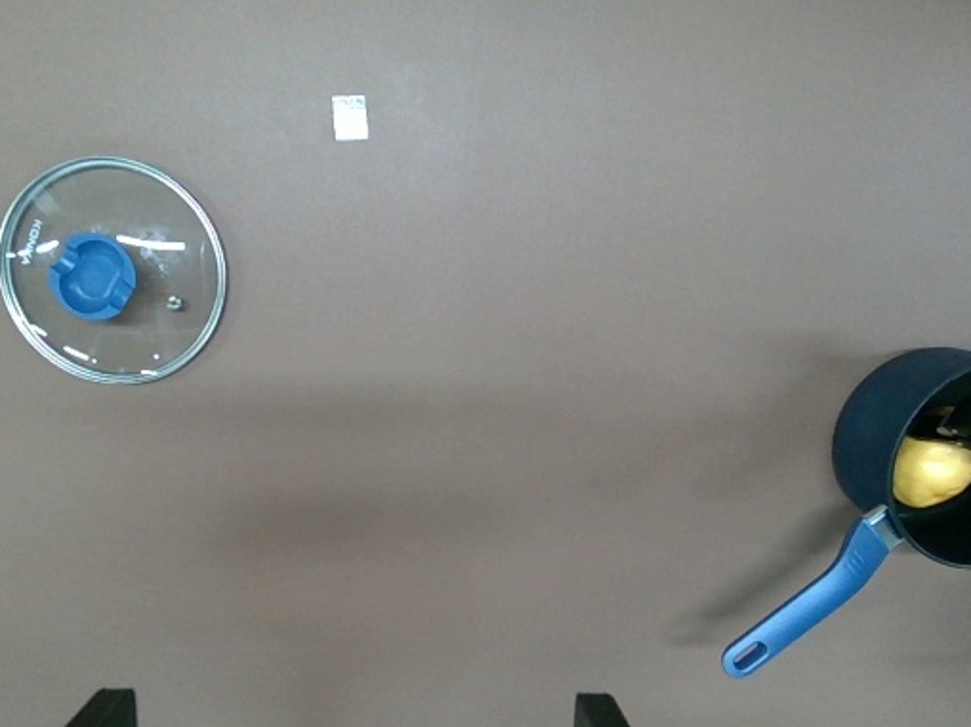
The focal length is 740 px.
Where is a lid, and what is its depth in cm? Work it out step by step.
Pixel: (163, 311)
Opposite edges: (110, 159), (110, 384)
Size in pixels = 384 - 159 = 225 px
Real size: about 17.0 cm
Distance from the camera = focal length * real size / size in pixels = 740 * 17.0 / 225 = 55.9 cm
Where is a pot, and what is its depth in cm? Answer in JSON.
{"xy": [880, 437], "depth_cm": 57.2}
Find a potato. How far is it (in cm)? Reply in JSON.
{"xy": [931, 468], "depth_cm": 60.8}
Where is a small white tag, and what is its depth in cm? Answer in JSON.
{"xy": [350, 117], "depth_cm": 54.8}
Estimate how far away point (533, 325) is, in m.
0.594
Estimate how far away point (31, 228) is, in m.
0.555
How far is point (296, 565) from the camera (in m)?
0.635
